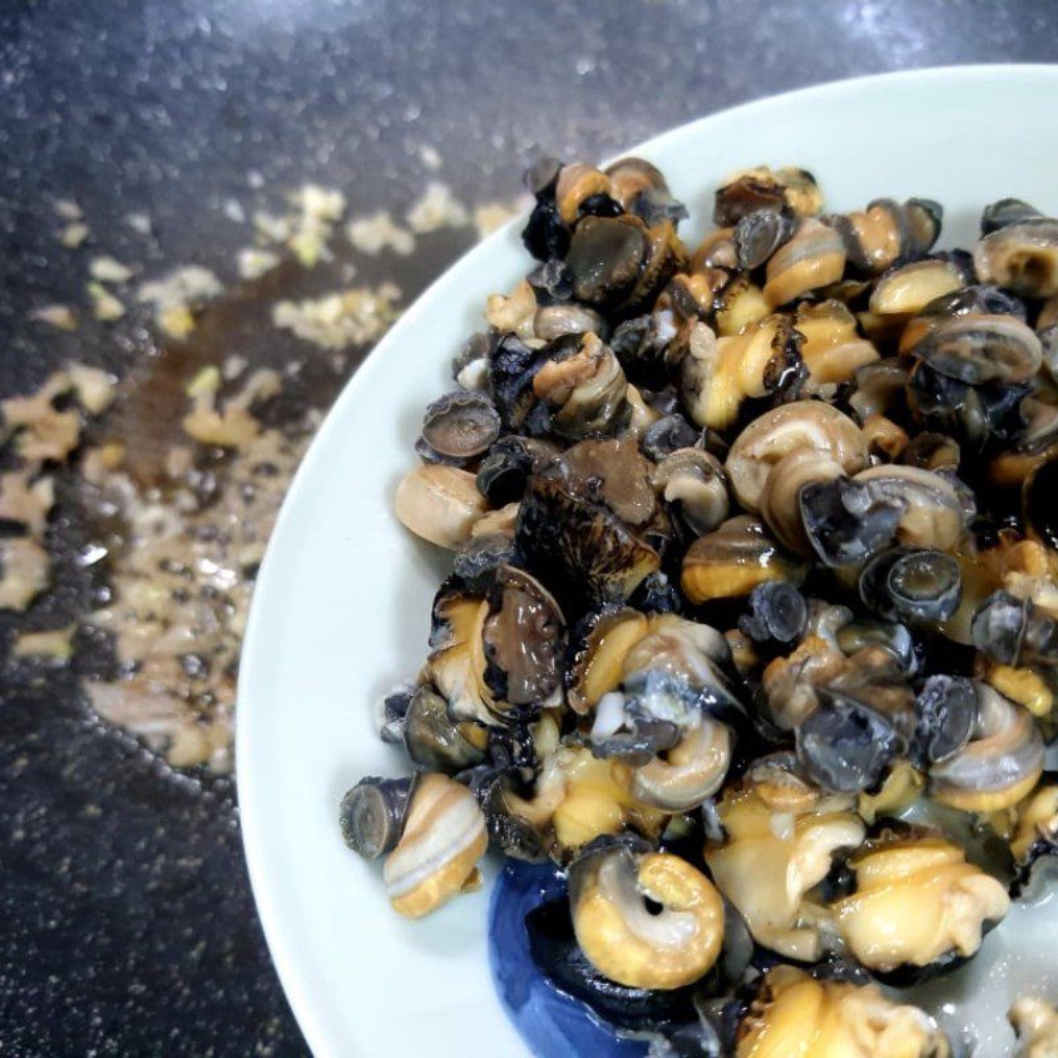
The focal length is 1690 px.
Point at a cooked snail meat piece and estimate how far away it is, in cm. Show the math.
Pixel: (779, 856)
Edge pixels: (779, 763), (782, 954)
Size in pixels = √((782 - 779)² + (954 - 763)²) = 191 px
True size ≈ 2.9 cm
Distance from the camera = focal length × true size / size in pixels = 1690 × 2.9 / 191 = 25.7 cm
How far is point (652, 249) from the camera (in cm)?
30.3
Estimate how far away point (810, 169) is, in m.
0.330
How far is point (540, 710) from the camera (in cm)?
26.7
